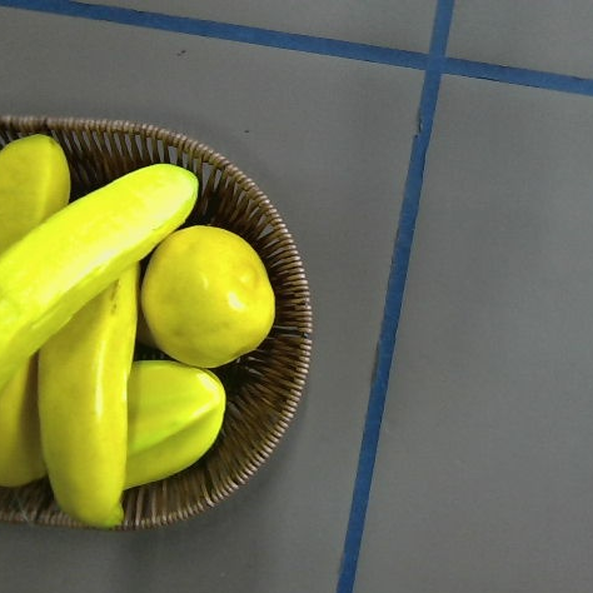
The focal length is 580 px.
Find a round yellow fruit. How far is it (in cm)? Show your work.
Pixel: (208, 303)
Edge pixels: (183, 229), (227, 361)
Apparent size = √((227 − 183)² + (361 − 229)²) = 139 px
Physical size ≈ 7.1 cm
Distance from the camera = focal length × physical size ÷ apparent size = 580 × 7.1 ÷ 139 = 29.6 cm
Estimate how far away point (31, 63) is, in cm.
39.1
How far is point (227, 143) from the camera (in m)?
0.382
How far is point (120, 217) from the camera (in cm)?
25.7
